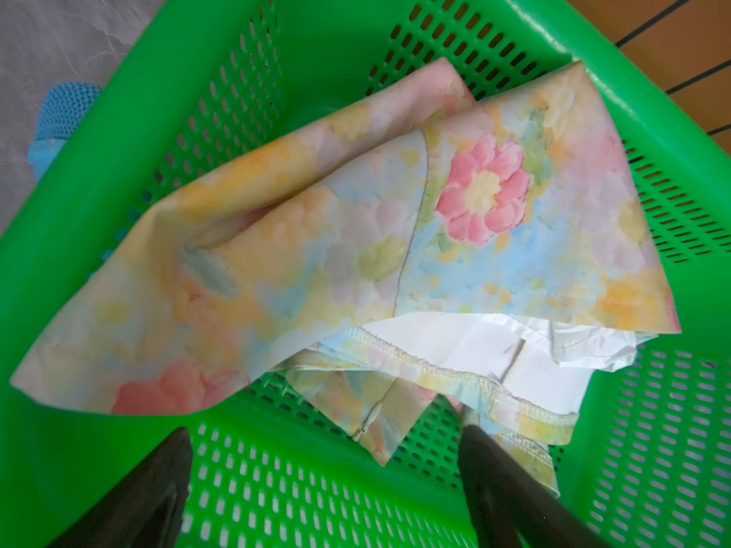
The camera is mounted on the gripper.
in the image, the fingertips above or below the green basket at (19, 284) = below
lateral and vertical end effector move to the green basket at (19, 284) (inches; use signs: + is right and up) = (-3.1, +1.9)
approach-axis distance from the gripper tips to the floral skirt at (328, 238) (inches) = 1.9
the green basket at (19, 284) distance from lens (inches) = 3.2
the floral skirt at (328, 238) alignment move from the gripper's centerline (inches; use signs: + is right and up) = (+0.0, +1.7)
